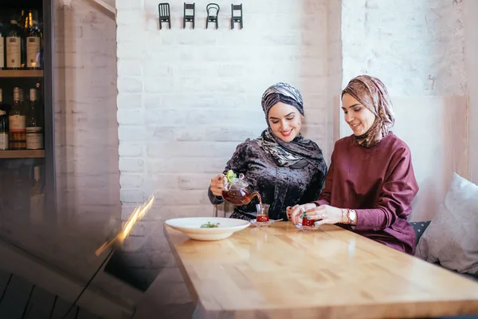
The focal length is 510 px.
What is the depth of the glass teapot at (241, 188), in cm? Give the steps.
Edge pixels: (222, 195), (260, 195)
Real span ≈ 15.2 cm
Span in the image = 260 − 222 = 38 px
Distance from the camera = focal length × real span ÷ span in the image = 510 × 15.2 ÷ 38 = 204.0 cm
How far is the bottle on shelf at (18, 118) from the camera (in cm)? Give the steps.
Edge pixels: (16, 86), (17, 149)
Real span ≈ 31.8 cm
Span in the image = √((17 − 16)² + (149 − 86)²) = 63 px
Distance from the camera = focal length × real span ÷ span in the image = 510 × 31.8 ÷ 63 = 257.4 cm
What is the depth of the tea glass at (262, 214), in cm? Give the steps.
Edge pixels: (262, 203), (262, 222)
Real span ≈ 7.5 cm
Span in the image = 222 − 203 = 19 px
Distance from the camera = focal length × real span ÷ span in the image = 510 × 7.5 ÷ 19 = 201.3 cm
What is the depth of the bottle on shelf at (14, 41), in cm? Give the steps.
Edge pixels: (13, 19), (13, 68)
Real span ≈ 25.0 cm
Span in the image = 68 − 19 = 49 px
Distance from the camera = focal length × real span ÷ span in the image = 510 × 25.0 ÷ 49 = 260.2 cm
